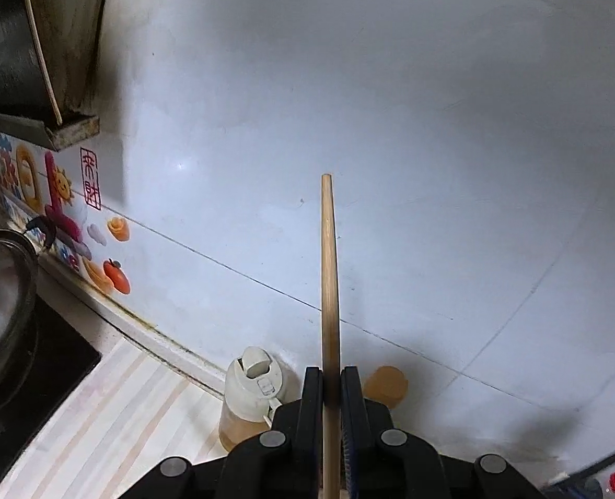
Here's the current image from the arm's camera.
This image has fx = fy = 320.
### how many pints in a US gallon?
8 pints

### I need to know: is the spot at (318, 36) nearer the camera than the white-capped oil jug at (247, 397) is? Write 1 for yes and 0 for no.
1

### What's the camera's distance to the white tiled wall at (430, 146)? Reply in plain English.
7.5 in.

### In this image, which is closer: the kitchen counter at (80, 439) or the spot at (328, 272)? Reply in plain English.
The spot at (328, 272), I think.

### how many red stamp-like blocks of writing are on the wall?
There is one, near the cartoon food stickers.

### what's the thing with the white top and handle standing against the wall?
It's a jug or bottle with a white cap and something brownish inside.

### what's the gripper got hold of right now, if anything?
It's holding a long, thin wooden stick upright between its fingers.

### how far is it the spot at (328, 272) to the spot at (228, 364)
Reply in plain English.
Somewhere around 12.7 in.

